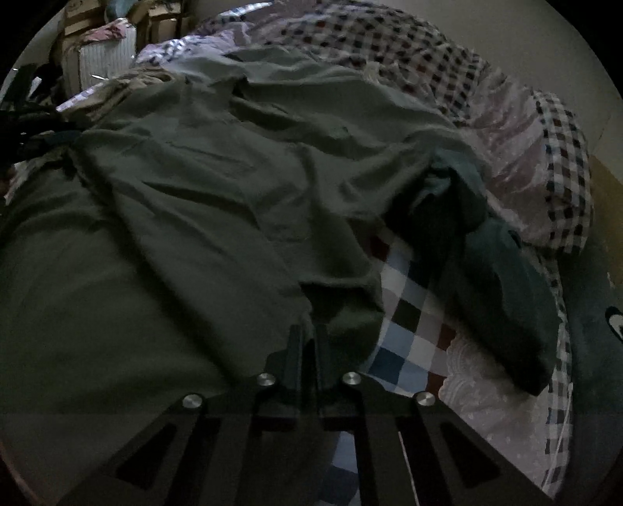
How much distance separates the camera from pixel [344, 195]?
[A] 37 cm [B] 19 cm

B

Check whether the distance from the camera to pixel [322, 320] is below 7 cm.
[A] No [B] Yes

A

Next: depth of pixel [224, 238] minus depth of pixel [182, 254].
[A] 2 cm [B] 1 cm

A

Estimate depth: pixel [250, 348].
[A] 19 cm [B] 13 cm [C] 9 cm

B

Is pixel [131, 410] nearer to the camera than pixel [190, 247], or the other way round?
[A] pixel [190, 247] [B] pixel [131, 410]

B

